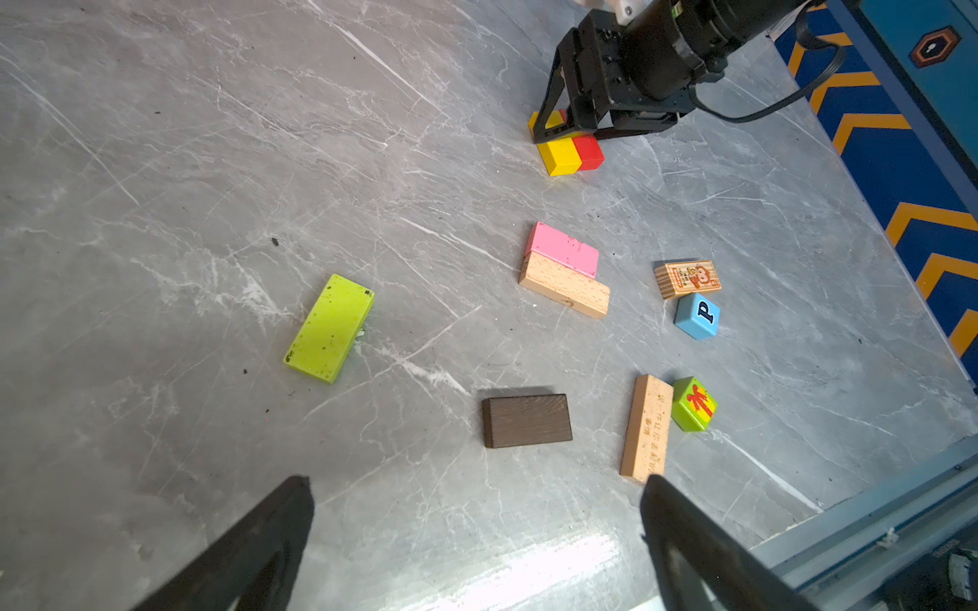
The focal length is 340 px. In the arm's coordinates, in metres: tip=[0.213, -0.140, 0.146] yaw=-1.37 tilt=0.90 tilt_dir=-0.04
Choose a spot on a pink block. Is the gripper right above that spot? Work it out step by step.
Pink block: at (563, 248)
Spot straight below the gripper: (409, 472)
Gap right in the picture ≈ 0.115 m
Gap up in the picture ≈ 0.158 m
Picture right, in the arm's axes = (cos(yaw), sin(yaw)) = (cos(-1.37), sin(-1.37)) = (0.199, -0.980)
Picture up, in the arm's axes = (-sin(yaw), cos(yaw)) = (0.980, 0.199)
Move = gap right × picture right + gap up × picture up = 0.115 × (0.199, -0.980) + 0.158 × (0.980, 0.199) = (0.178, -0.081) m
Target = tip + move = (0.213, -0.140) + (0.178, -0.081) = (0.391, -0.221) m
Distance to move = √(0.178² + (-0.081)²) = 0.196 m
Lined up (within 0.02 m)? 0.196 ≥ 0.02, so no
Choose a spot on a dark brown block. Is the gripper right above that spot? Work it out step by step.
Dark brown block: at (526, 420)
Spot straight below the gripper: (409, 472)
Gap right in the picture ≈ 0.074 m
Gap up in the picture ≈ 0.029 m
Picture right, in the arm's axes = (cos(yaw), sin(yaw)) = (cos(-1.37), sin(-1.37)) = (0.199, -0.980)
Picture up, in the arm's axes = (-sin(yaw), cos(yaw)) = (0.980, 0.199)
Move = gap right × picture right + gap up × picture up = 0.074 × (0.199, -0.980) + 0.029 × (0.980, 0.199) = (0.043, -0.067) m
Target = tip + move = (0.213, -0.140) + (0.043, -0.067) = (0.256, -0.207) m
Distance to move = √(0.043² + (-0.067)²) = 0.080 m
Lined up (within 0.02 m)? 0.080 ≥ 0.02, so no
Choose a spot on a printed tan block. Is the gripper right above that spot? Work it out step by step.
Printed tan block: at (686, 278)
Spot straight below the gripper: (409, 472)
Gap right in the picture ≈ 0.244 m
Gap up in the picture ≈ 0.149 m
Picture right, in the arm's axes = (cos(yaw), sin(yaw)) = (cos(-1.37), sin(-1.37)) = (0.199, -0.980)
Picture up, in the arm's axes = (-sin(yaw), cos(yaw)) = (0.980, 0.199)
Move = gap right × picture right + gap up × picture up = 0.244 × (0.199, -0.980) + 0.149 × (0.980, 0.199) = (0.195, -0.209) m
Target = tip + move = (0.213, -0.140) + (0.195, -0.209) = (0.408, -0.349) m
Distance to move = √(0.195² + (-0.209)²) = 0.286 m
Lined up (within 0.02 m)? 0.286 ≥ 0.02, so no
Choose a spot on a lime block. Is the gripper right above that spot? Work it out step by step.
Lime block: at (329, 327)
Spot straight below the gripper: (409, 472)
Gap right in the picture ≈ -0.058 m
Gap up in the picture ≈ 0.078 m
Picture right, in the arm's axes = (cos(yaw), sin(yaw)) = (cos(-1.37), sin(-1.37)) = (0.199, -0.980)
Picture up, in the arm's axes = (-sin(yaw), cos(yaw)) = (0.980, 0.199)
Move = gap right × picture right + gap up × picture up = -0.058 × (0.199, -0.980) + 0.078 × (0.980, 0.199) = (0.065, 0.072) m
Target = tip + move = (0.213, -0.140) + (0.065, 0.072) = (0.278, -0.068) m
Distance to move = √(0.065² + 0.072²) = 0.097 m
Lined up (within 0.02 m)? 0.097 ≥ 0.02, so no
